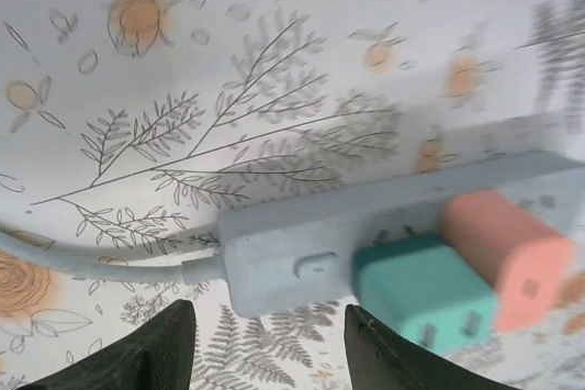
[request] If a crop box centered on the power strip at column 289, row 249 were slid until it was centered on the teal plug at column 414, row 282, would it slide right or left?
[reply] Right.
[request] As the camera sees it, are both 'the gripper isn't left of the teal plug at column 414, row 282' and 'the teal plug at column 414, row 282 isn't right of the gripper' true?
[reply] No.
